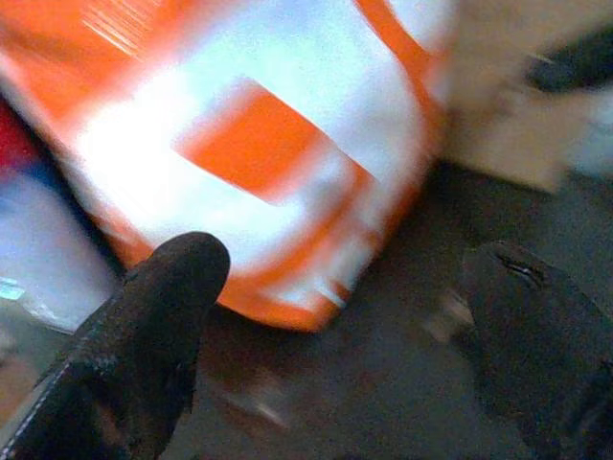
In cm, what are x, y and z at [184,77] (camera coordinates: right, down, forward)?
(-5.5, -6.7, 17.3)

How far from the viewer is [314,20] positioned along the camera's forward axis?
182 mm

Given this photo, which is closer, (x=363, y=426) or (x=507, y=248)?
(x=507, y=248)

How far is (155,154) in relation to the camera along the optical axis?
0.633 feet

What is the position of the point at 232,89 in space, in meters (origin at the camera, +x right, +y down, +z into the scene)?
(-0.036, -0.065, 0.181)

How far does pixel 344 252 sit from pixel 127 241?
139 millimetres

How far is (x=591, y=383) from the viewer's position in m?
0.061

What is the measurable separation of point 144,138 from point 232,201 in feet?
0.175

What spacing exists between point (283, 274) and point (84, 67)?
0.505ft

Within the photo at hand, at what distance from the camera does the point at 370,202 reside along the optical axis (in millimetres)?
266

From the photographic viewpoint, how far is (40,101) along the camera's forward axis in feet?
0.594

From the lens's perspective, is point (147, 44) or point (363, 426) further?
point (363, 426)

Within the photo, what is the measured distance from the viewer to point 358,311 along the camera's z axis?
32.4 cm

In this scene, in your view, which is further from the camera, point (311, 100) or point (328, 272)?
point (328, 272)

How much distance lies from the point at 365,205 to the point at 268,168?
84 millimetres

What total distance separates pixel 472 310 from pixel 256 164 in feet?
0.451

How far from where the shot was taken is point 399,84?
233 millimetres

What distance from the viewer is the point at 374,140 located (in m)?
0.239

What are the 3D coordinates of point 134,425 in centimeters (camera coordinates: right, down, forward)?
(-2.8, 3.2, 6.3)

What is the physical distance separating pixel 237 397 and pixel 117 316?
0.256 metres

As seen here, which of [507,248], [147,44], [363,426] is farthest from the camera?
[363,426]

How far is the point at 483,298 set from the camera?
9.2 cm

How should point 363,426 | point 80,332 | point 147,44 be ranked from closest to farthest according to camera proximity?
point 80,332
point 147,44
point 363,426
